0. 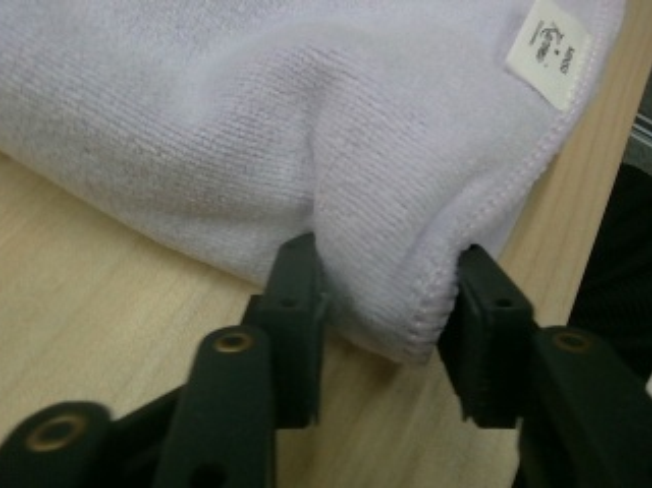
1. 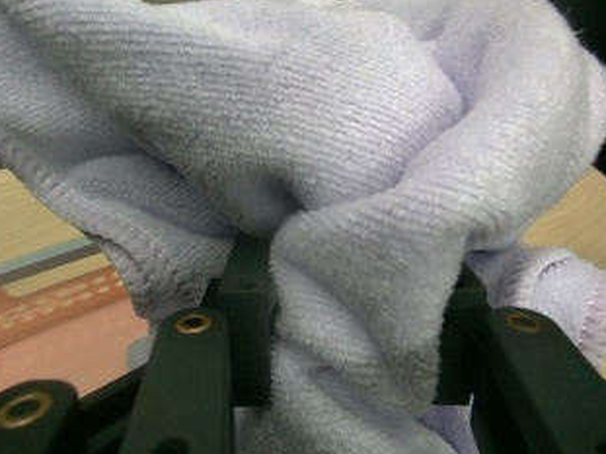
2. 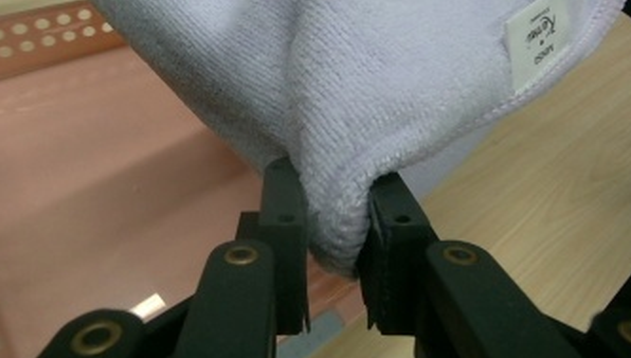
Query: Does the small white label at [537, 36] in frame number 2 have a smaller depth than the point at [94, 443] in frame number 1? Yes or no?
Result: No
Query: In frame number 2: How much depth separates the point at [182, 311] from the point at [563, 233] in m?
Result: 0.296 metres
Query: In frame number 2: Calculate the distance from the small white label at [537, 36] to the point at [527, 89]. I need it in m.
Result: 0.016 metres
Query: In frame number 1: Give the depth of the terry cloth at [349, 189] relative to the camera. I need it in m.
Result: 0.071 metres
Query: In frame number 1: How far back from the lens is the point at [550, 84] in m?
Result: 0.066 metres
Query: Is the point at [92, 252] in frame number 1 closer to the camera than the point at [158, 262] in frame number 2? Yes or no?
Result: No
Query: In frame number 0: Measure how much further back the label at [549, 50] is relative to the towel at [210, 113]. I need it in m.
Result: 0.029 metres
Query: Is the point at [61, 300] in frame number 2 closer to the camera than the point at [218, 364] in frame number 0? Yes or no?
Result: No
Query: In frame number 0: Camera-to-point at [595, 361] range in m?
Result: 0.064 metres
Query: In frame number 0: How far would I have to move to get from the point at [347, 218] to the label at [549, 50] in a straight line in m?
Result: 0.084 metres
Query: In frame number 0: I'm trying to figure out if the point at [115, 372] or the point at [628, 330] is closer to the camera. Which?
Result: The point at [115, 372]
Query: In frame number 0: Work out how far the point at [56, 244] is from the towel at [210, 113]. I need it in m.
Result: 0.060 metres
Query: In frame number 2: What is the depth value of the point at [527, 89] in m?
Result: 0.122 metres
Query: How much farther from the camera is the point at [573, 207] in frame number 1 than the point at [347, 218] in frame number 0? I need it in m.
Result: 0.474 metres
